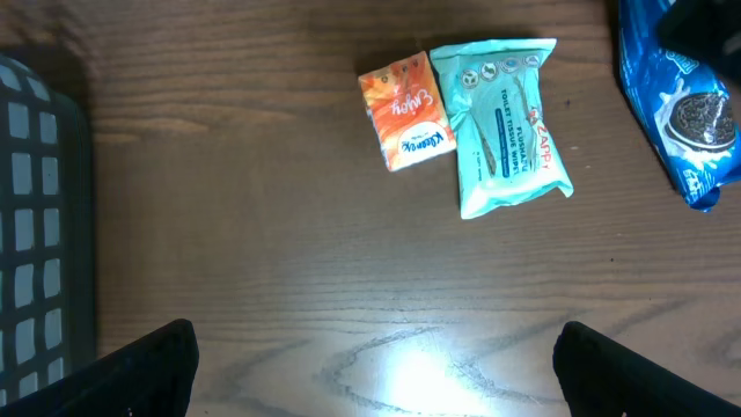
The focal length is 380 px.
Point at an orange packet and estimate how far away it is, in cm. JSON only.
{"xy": [405, 108], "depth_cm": 27.1}
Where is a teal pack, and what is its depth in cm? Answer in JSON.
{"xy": [511, 166], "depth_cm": 25.8}
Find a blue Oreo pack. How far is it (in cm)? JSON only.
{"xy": [675, 92], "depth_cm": 25.9}
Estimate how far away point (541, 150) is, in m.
0.25
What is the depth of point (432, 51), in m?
0.28
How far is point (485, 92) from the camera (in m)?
0.27
